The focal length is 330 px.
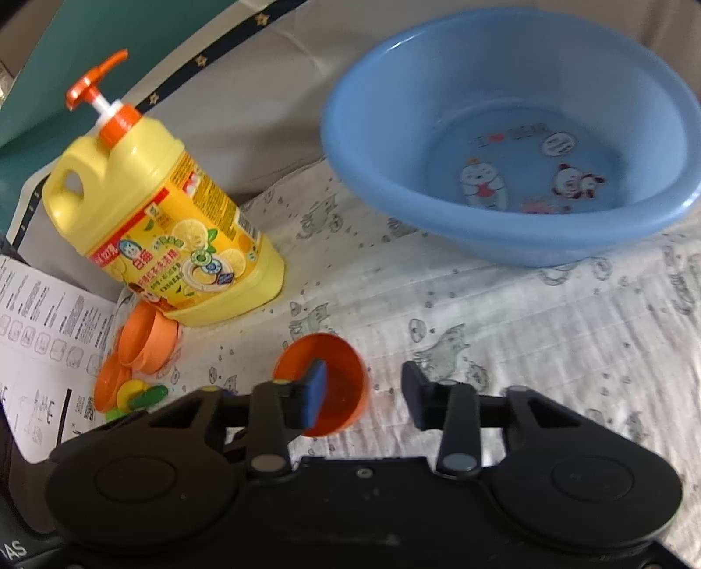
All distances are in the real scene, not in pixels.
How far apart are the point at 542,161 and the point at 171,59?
39.7cm

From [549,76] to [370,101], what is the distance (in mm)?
177

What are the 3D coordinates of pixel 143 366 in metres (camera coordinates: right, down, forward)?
(-0.245, 0.087, 0.297)

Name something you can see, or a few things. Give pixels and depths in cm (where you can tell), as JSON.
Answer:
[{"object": "cat-print cloth", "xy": [548, 333], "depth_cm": 17.7}, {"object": "printed sheet", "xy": [40, 324]}, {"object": "blue basin", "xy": [504, 219], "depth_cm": 12.2}, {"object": "small orange bowl", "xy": [331, 387]}, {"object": "yellow detergent jug", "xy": [175, 228], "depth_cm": 21.0}]

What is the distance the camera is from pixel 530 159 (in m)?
0.240

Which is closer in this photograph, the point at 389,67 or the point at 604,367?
the point at 604,367

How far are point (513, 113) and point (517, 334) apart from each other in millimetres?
228

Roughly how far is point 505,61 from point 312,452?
37.5 centimetres

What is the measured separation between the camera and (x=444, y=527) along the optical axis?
0.040m

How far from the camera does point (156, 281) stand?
25.0 centimetres

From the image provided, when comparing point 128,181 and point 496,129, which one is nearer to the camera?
point 128,181

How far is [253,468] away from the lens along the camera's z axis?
5.3cm

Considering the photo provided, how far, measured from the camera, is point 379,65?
23.5 centimetres

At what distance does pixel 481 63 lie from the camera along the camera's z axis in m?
0.243

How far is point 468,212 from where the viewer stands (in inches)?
5.13

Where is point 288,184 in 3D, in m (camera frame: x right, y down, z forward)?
(-0.078, -0.111, 0.326)

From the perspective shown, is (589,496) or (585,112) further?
(585,112)

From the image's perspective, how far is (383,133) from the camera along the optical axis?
24.3 cm
